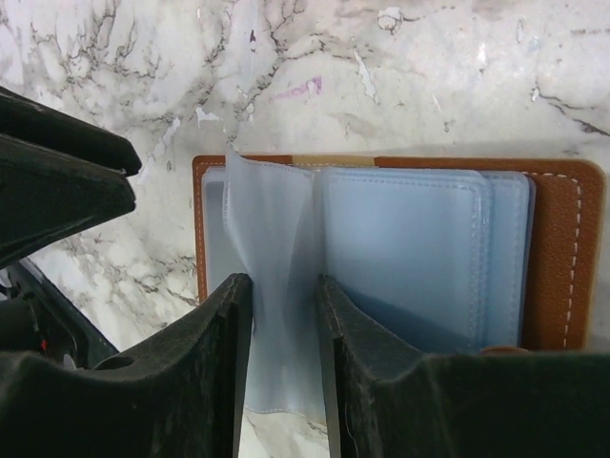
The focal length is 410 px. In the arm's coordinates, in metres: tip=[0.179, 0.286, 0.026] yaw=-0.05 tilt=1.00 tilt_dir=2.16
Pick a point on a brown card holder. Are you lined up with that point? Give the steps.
Brown card holder: at (569, 180)
Where the gripper would land if lowered vertically: (283, 283)
Offset right in the picture ~ 0.085 m
Offset up in the picture ~ 0.036 m
Picture right, in the arm's axes = (cos(yaw), sin(yaw)) = (cos(-0.05), sin(-0.05)) = (0.999, -0.050)
Picture up, in the arm's axes = (-sin(yaw), cos(yaw)) = (0.050, 0.999)
Move = offset right * picture right + offset up * picture up = 0.085 * (0.999, -0.050) + 0.036 * (0.050, 0.999) = (0.087, 0.032) m
Goal = tip + move = (0.179, 0.286) + (0.087, 0.032) = (0.266, 0.318) m
Length of the move = sqrt(0.087**2 + 0.032**2) = 0.093 m
Lined up (within 0.02 m)? 0.093 >= 0.02, so no
